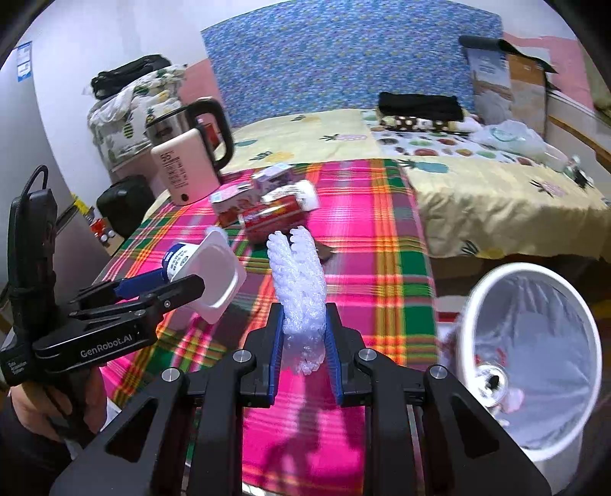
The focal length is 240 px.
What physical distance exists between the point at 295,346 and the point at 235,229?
0.951 ft

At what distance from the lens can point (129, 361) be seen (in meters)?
0.215

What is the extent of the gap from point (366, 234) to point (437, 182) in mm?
379

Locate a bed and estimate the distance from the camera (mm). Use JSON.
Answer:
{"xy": [458, 168], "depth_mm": 564}

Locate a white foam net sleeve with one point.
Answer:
(300, 275)

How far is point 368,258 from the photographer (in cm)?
27.4

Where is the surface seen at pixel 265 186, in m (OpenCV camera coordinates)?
(-0.057, -0.114, 0.385)

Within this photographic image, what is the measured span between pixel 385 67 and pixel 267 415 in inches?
60.71

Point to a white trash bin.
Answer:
[535,343]

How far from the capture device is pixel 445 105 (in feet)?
2.520

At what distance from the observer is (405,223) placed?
308 millimetres

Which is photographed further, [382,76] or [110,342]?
[382,76]

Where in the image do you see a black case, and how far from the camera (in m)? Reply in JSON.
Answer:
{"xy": [122, 206], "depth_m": 0.869}

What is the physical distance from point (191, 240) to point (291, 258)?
11.53 inches

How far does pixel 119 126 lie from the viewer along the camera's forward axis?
2.519ft

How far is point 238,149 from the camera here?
1.025 m

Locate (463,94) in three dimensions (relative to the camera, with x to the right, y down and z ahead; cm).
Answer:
(99.5, -96.2, 91.5)

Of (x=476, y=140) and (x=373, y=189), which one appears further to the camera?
(x=476, y=140)

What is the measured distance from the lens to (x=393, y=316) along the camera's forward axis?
0.696 ft

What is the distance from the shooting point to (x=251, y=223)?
0.304 metres

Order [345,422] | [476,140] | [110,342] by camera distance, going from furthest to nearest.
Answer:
[476,140] → [345,422] → [110,342]
